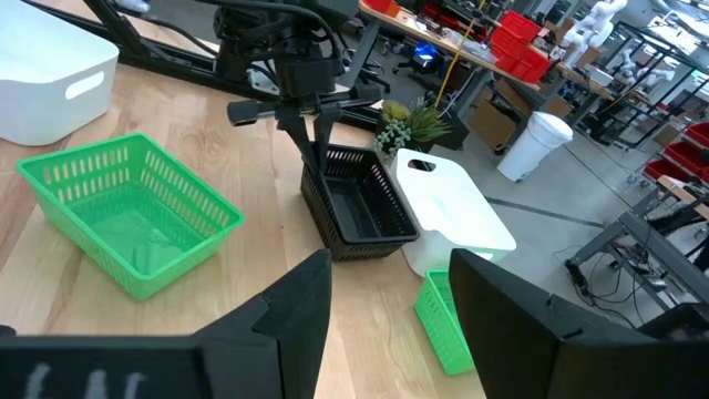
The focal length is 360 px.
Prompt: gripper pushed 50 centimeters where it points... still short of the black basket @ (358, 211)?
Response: no

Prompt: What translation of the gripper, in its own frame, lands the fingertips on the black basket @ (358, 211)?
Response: left 0.7 centimeters, down 13.4 centimeters, forward 37.4 centimeters

